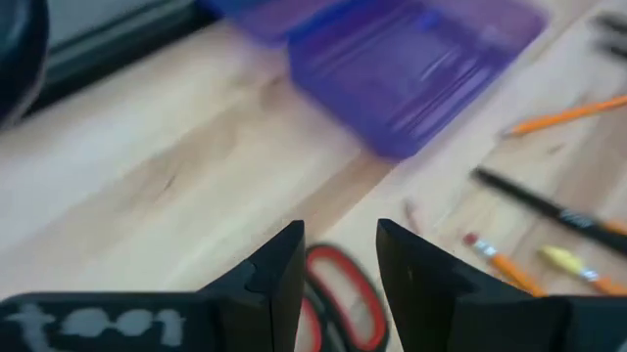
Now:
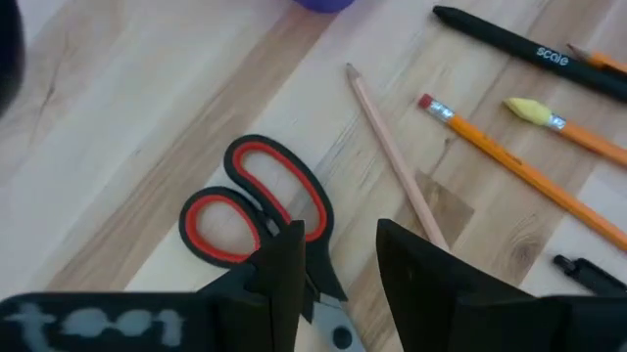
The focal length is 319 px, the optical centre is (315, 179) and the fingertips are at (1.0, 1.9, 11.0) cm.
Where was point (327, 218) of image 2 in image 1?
[383, 329]
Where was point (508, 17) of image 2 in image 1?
[537, 182]
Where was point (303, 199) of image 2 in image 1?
[362, 306]
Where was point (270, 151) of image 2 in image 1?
[336, 257]
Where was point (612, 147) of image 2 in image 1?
out of view
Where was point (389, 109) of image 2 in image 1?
[439, 240]
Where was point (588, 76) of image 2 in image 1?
[611, 238]
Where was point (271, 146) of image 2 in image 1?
[338, 254]
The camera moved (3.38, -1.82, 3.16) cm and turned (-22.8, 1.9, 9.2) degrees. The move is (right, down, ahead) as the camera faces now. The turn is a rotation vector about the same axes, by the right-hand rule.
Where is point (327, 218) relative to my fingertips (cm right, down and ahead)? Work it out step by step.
In image 1: (383, 329)
Lens distortion: small
Corrected for the turn = (383, 329) rotated by (22.8, -1.9, -9.2) degrees = (378, 182)
Disparity in x = 378 − 327 = 51 px
Pixels from centre = 378 − 315 = 63 px
Depth = (focal length × move right − pixels from centre × move ahead) ÷ disparity = (319 × 3.38 − 63 × 3.16) ÷ 51 = (1078.22 − 199.08) ÷ 51 = 879.14 ÷ 51 = 17.2 cm
Right of the camera = (x − centre x) × depth ÷ focal length = (327 − 315) × 17.2 ÷ 319 = 0.6 cm
Down from the camera = (y − centre y) × depth ÷ focal length = (218 − 179) × 17.2 ÷ 319 = 2.1 cm
Offset = (right, down, depth) − fingertips = (0.6, 2.1, 17.2) − (1.0, 1.9, 11.0) = (-0.4, 0.2, 6.2) cm
If I closed now, would that point be between the fingertips? no
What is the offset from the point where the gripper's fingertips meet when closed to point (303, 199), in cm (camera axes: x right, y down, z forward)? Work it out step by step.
In image 1: (362, 306)
Lens distortion: small
Corrected for the turn = (362, 306) rotated by (22.8, -1.9, -9.2) degrees = (357, 166)
Disparity in x = 357 − 303 = 54 px
Pixels from centre = 357 − 315 = 42 px
Depth = (focal length × move right − pixels from centre × move ahead) ÷ disparity = (319 × 3.38 − 42 × 3.16) ÷ 54 = (1078.22 − 132.72) ÷ 54 = 945.5 ÷ 54 = 17.5 cm
Right of the camera = (x − centre x) × depth ÷ focal length = (303 − 315) × 17.5 ÷ 319 = -0.7 cm
Down from the camera = (y − centre y) × depth ÷ focal length = (199 − 179) × 17.5 ÷ 319 = 1.1 cm
Offset = (right, down, depth) − fingertips = (-0.7, 1.1, 17.5) − (1.0, 1.9, 11.0) = (-1.7, -0.8, 6.5) cm
If I closed now, would that point be between the fingertips? no
